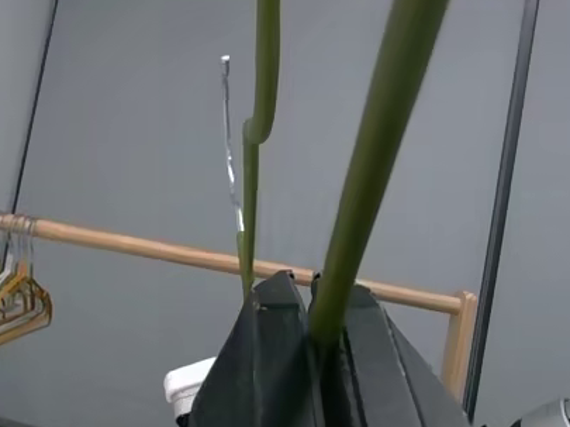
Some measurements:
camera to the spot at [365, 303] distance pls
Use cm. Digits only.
7.9
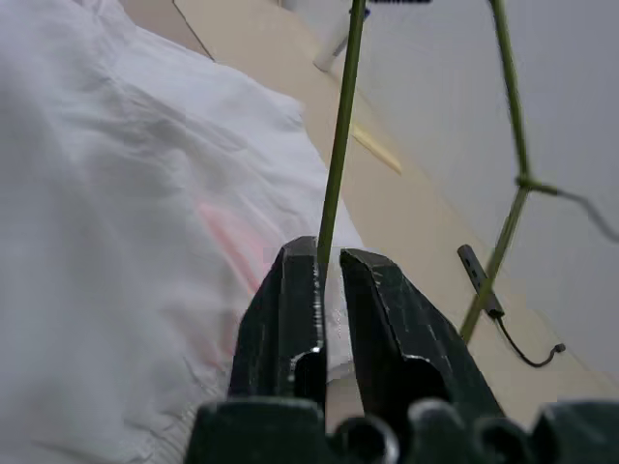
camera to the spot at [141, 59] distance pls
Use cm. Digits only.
32.9
